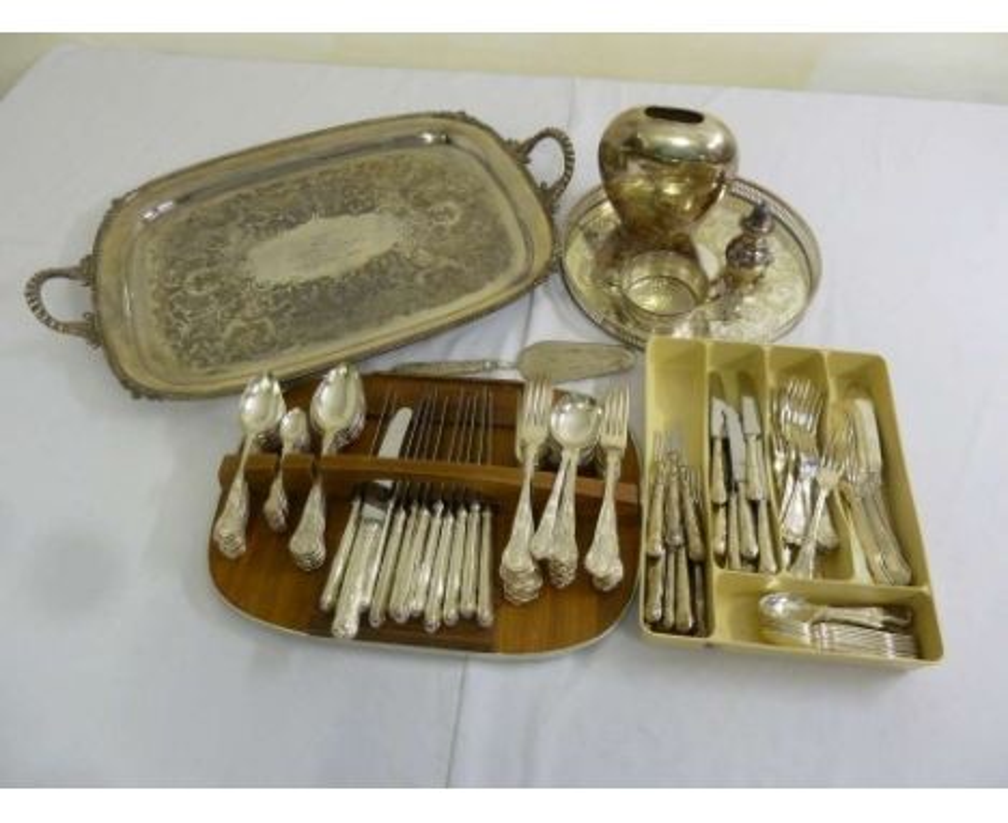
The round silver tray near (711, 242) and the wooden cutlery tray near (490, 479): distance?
About 42.6 cm.
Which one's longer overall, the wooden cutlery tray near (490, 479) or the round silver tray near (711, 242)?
The wooden cutlery tray.
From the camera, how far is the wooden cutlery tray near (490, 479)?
About 82.6 cm.
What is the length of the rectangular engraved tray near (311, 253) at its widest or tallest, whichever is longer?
About 61.1 cm.
